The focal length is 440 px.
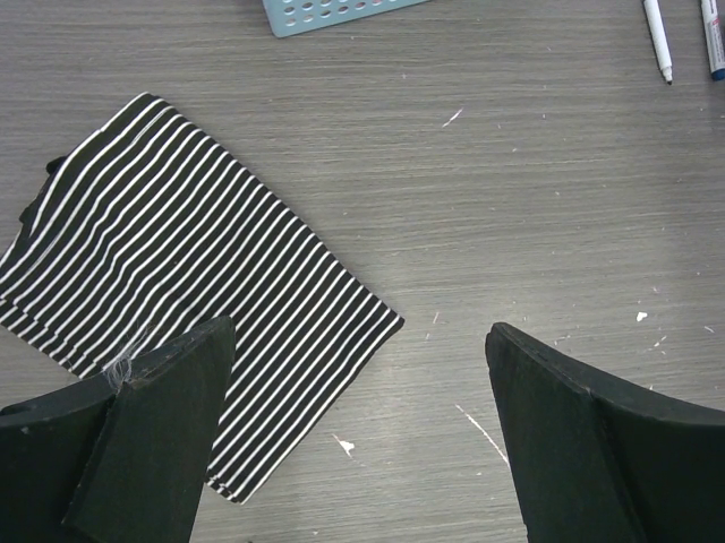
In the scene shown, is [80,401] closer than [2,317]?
Yes

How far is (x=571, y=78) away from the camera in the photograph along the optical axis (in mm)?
397

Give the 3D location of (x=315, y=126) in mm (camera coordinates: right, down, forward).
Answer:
(-40, -125, 375)

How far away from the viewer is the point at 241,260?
354 millimetres

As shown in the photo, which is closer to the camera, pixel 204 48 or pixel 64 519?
pixel 64 519

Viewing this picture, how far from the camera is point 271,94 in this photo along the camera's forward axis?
37.4 centimetres

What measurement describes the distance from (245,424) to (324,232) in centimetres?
16.5

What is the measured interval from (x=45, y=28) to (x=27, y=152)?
0.10 metres

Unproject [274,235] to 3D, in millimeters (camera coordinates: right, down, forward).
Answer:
(-70, -30, 354)

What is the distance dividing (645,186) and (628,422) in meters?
0.40

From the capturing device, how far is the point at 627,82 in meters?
0.40

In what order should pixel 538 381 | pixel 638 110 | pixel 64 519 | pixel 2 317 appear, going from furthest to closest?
pixel 638 110, pixel 2 317, pixel 538 381, pixel 64 519

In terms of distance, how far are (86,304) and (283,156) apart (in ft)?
0.64

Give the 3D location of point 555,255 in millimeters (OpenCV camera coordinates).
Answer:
(168, -16, 385)

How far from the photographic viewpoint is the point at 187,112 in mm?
367

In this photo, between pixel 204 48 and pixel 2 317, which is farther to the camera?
pixel 204 48

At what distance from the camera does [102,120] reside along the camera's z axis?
0.36 meters

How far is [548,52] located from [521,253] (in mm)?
186

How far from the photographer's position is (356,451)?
0.36 metres

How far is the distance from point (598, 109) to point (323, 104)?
9.74 inches

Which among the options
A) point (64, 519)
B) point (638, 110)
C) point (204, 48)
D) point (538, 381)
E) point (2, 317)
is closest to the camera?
point (64, 519)

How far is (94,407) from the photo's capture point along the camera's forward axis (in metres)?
0.07

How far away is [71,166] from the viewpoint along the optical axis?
12.98 inches
